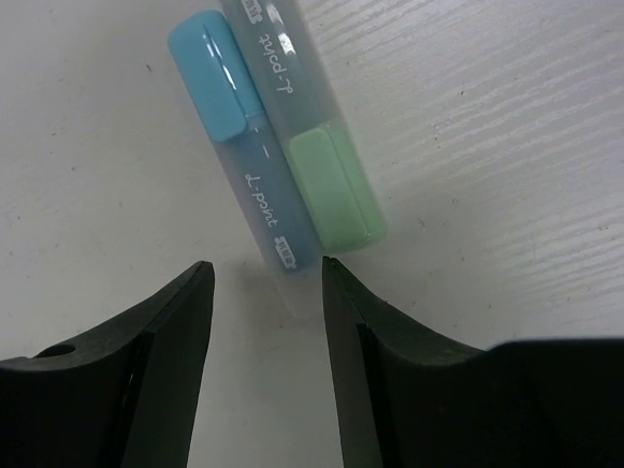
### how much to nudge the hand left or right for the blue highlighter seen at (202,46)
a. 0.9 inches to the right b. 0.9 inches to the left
b.

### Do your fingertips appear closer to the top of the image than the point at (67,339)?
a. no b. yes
b.

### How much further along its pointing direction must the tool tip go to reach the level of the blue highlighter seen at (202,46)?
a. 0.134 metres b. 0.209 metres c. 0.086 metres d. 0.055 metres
d.

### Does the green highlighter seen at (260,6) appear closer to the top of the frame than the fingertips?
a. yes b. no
a.

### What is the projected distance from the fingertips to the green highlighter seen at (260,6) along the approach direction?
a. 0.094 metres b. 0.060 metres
b.

